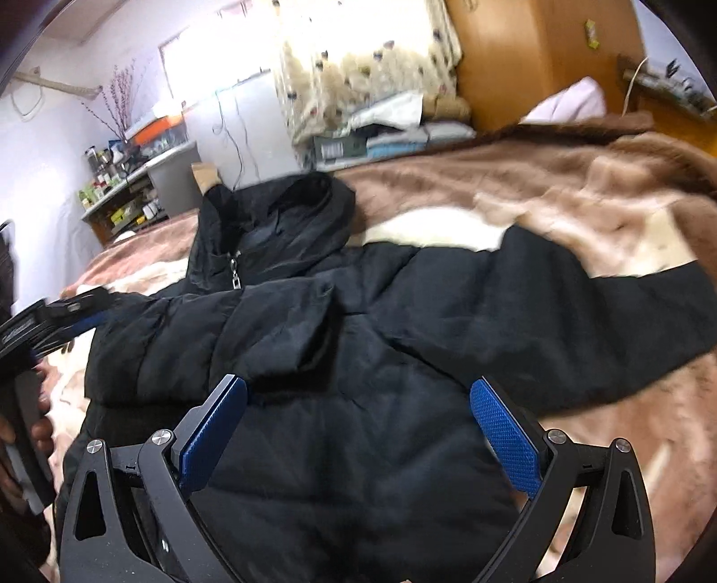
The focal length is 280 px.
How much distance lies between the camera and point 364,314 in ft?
0.820

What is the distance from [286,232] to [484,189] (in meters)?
0.360

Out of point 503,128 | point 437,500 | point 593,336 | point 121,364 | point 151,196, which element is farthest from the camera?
point 151,196

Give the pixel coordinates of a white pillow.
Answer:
[569,103]

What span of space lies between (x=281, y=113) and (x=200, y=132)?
0.499 m

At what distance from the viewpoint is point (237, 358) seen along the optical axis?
0.219 m

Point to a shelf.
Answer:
[129,181]

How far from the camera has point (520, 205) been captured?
38.2 centimetres

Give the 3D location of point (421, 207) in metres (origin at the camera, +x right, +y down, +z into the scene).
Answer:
(0.101, -0.149, 0.406)

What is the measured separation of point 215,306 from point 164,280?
1.082ft

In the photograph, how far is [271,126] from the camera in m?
1.195

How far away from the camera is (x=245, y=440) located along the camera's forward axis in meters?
0.180

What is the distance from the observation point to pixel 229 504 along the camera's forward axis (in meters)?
0.141

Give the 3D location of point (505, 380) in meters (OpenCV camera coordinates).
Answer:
(0.101, 0.053, 0.164)

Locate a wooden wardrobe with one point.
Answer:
(529, 58)

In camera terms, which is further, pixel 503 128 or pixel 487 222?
pixel 503 128

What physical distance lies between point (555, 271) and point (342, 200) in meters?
0.271

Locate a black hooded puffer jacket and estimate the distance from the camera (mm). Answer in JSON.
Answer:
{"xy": [359, 404], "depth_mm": 188}

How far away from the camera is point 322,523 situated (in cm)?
12.8

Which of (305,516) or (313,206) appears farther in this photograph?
(313,206)

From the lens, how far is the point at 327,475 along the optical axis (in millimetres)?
153
